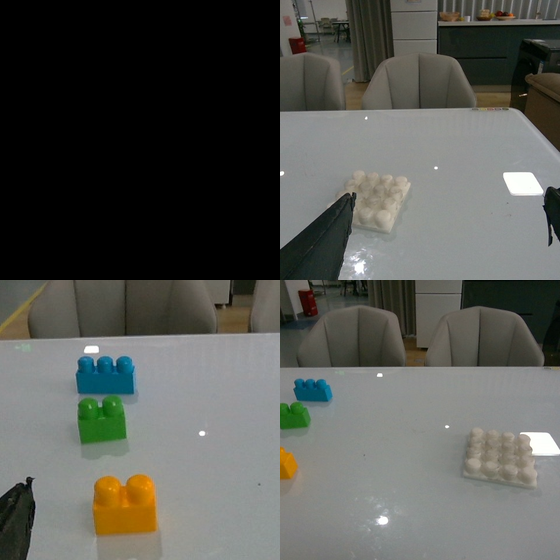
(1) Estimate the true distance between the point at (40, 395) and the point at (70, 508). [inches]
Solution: 10.8in
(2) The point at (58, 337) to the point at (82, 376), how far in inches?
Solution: Around 15.6in, point to point.
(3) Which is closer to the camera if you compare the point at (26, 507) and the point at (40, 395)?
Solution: Going with the point at (26, 507).
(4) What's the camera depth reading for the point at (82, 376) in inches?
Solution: Maybe 25.4in.
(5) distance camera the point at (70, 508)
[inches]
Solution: It's 17.5in away.
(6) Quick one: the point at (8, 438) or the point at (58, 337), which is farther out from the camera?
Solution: The point at (58, 337) is deeper.
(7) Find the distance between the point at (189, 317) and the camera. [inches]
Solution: It's 38.0in away.
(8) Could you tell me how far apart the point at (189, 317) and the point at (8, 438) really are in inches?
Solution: It comes to 22.8in.
